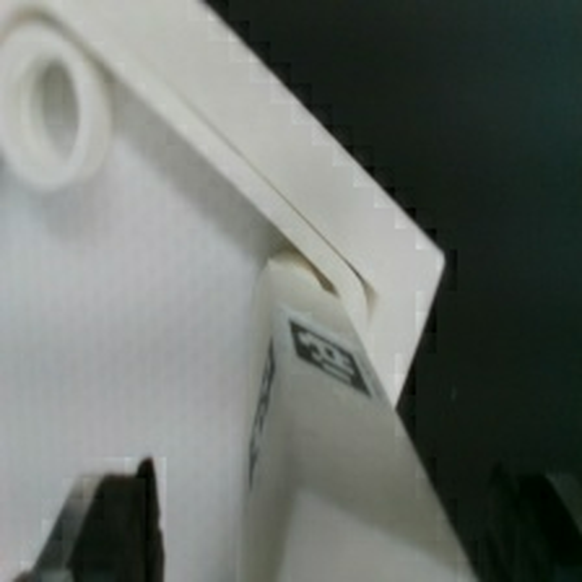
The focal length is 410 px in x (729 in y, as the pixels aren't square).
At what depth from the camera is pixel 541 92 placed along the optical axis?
191 millimetres

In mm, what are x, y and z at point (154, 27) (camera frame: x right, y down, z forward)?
(-49, -51, 144)

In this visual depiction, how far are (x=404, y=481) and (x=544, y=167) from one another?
0.555 ft

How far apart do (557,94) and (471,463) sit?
0.11 m

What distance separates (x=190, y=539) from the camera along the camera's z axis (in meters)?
0.20

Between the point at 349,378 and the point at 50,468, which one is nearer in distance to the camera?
the point at 349,378

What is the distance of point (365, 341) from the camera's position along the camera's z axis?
6.54 inches

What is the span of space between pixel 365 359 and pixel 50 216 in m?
0.14

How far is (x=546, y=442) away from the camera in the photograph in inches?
8.38

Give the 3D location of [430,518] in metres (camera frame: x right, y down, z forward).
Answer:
(0.022, 0.022, 0.069)

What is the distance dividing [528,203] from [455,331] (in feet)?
0.16

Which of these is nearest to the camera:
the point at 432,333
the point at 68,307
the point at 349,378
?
the point at 349,378

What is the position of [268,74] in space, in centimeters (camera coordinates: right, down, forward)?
(-1.0, -4.4, 15.0)

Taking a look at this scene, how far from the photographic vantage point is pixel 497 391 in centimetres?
20.6

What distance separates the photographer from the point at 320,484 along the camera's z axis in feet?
0.20

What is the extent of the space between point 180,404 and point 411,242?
0.358 ft

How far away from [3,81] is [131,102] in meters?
0.04

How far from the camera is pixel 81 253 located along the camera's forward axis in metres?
0.17

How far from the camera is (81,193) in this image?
0.17 metres

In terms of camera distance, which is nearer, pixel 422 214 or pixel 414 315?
pixel 414 315

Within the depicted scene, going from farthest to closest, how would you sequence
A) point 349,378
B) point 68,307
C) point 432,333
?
1. point 432,333
2. point 68,307
3. point 349,378

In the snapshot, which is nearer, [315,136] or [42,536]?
[315,136]

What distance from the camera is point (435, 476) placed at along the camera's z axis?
0.682 feet
